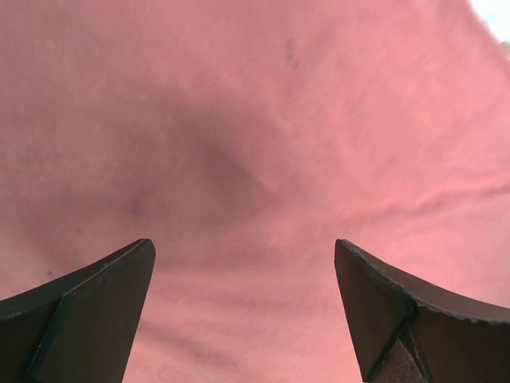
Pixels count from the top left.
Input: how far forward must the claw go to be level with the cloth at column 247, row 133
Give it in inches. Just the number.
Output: 2.5
